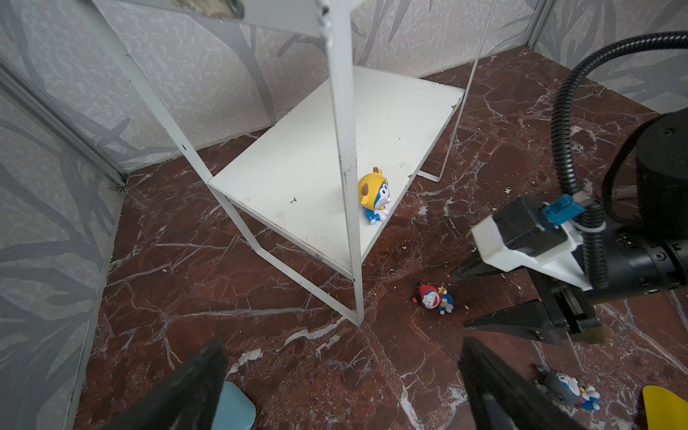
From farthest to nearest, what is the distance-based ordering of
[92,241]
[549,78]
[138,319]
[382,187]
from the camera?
[549,78], [92,241], [138,319], [382,187]

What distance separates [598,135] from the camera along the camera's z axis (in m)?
0.485

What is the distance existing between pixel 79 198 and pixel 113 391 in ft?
1.237

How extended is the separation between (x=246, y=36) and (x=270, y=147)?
0.350 metres

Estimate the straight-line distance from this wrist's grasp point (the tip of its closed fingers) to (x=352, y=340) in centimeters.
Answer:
25.2

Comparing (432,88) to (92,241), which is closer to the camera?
(432,88)

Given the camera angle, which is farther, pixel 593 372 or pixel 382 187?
pixel 593 372

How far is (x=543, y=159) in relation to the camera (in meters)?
0.464

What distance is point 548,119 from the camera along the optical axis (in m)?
0.524

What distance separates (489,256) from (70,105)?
738mm

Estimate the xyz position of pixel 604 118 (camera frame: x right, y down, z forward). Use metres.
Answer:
(0.553, -0.188, 0.510)

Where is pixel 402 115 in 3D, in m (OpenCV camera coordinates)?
(0.077, -0.119, 0.313)

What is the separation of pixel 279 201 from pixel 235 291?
203mm

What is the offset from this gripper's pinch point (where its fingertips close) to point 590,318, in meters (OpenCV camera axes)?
(0.184, 0.021, 0.084)

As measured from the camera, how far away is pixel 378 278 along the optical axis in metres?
0.365

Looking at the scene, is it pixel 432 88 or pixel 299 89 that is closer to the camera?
pixel 432 88

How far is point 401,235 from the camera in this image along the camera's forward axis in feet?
1.321

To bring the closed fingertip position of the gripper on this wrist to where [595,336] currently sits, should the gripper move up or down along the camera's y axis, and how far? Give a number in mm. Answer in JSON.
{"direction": "down", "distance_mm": 41}

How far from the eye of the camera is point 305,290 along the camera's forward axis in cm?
36.6

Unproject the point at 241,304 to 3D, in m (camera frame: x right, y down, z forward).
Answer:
(-0.152, 0.128, 0.363)

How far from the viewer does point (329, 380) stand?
300mm

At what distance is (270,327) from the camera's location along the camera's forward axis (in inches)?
13.43

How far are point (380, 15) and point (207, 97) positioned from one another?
1.435ft

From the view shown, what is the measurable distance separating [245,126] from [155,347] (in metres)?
0.481

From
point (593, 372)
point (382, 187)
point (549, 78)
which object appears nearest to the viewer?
point (382, 187)

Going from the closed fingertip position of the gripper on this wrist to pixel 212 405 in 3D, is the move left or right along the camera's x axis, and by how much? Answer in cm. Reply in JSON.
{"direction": "left", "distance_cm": 4.5}

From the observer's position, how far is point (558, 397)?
255mm
